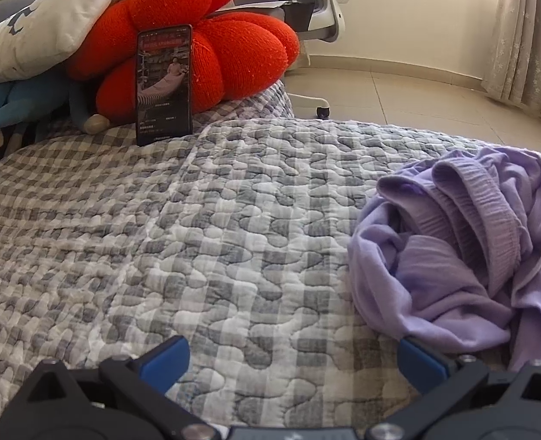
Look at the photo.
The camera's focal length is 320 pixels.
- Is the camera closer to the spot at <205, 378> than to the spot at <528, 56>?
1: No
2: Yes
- 2: Yes
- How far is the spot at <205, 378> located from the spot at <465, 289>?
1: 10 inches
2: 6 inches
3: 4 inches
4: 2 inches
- 2: 6 inches
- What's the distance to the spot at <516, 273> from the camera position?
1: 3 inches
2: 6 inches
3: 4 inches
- 2: 6 inches
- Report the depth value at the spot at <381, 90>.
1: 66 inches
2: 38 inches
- 1: 66 inches
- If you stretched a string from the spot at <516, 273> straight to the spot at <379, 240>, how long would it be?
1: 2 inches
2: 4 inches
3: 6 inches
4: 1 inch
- 2: 4 inches
